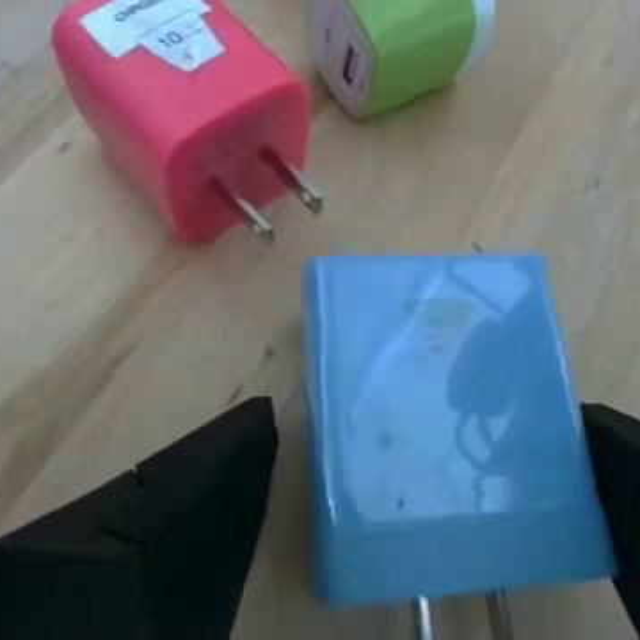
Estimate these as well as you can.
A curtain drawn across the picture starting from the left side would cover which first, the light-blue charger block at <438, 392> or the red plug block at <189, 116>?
the red plug block
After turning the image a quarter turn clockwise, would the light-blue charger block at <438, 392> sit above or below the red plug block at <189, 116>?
below
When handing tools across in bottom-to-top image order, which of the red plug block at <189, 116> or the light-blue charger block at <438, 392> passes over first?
the light-blue charger block
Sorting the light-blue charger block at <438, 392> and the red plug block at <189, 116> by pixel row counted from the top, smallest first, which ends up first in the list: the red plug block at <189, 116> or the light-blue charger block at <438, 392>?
the red plug block
